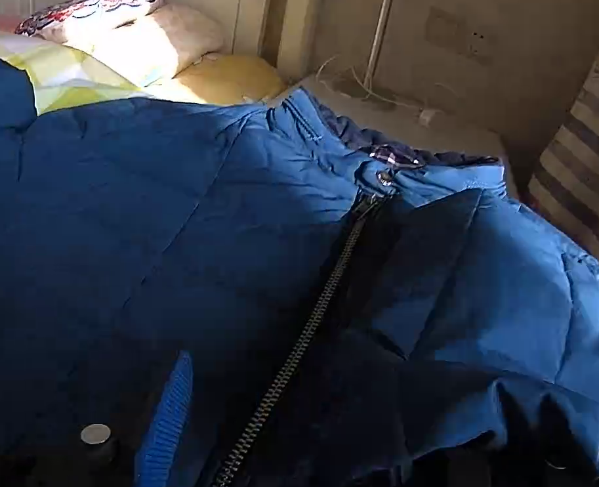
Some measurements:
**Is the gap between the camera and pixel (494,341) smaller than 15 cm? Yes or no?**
yes

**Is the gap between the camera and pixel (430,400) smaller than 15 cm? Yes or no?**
yes

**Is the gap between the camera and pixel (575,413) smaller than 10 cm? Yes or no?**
yes

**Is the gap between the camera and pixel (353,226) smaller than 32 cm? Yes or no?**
yes

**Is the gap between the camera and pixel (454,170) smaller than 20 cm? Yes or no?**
no

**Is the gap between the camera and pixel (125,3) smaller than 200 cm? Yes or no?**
yes

